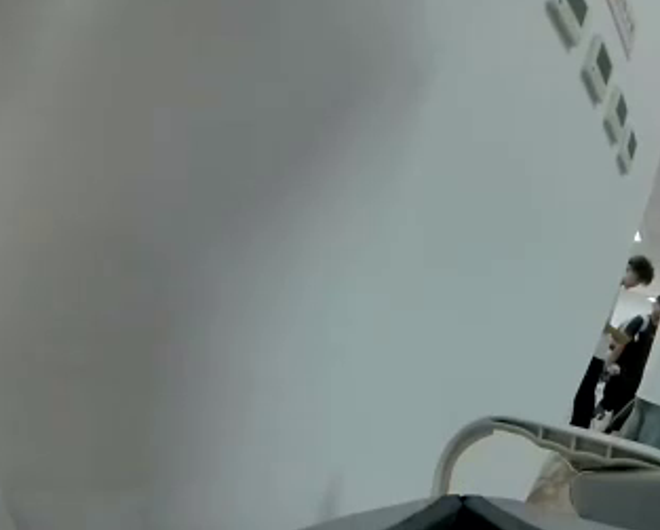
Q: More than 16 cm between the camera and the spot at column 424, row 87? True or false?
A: True
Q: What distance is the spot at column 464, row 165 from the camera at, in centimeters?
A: I'd say 30.9 cm.
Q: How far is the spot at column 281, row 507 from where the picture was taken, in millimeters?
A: Depth: 284 mm.
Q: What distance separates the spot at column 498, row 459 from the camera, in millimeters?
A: Maybe 542 mm.
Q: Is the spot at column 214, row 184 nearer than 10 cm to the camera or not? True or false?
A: False
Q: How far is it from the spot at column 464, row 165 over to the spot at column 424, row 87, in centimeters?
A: My estimate is 8.8 cm.
